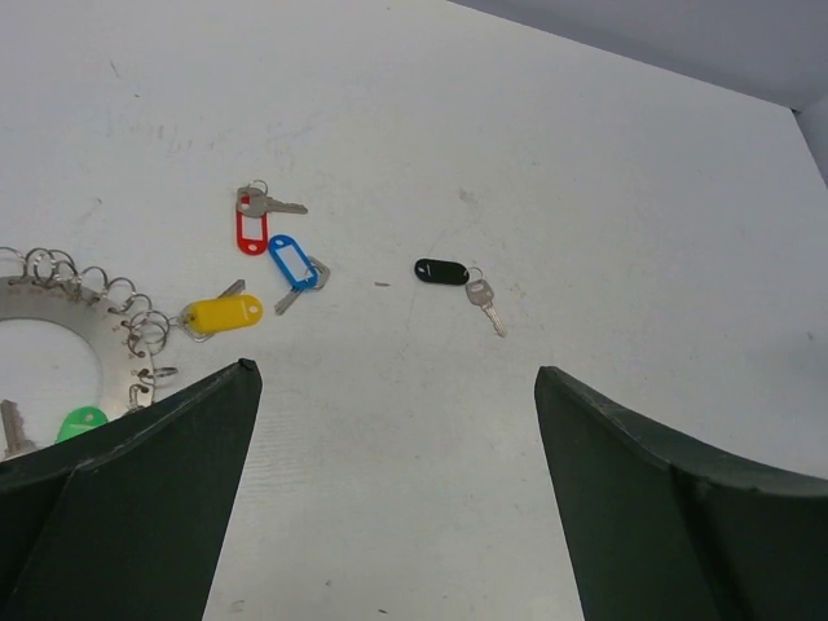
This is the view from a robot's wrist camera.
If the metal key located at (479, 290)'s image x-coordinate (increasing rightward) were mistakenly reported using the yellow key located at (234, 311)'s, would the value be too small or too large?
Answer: too small
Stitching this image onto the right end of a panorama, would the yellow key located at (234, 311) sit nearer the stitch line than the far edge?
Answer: yes
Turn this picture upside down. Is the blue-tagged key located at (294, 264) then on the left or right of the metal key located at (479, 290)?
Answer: right
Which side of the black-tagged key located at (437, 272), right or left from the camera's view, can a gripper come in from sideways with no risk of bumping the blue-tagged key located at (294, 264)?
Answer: right
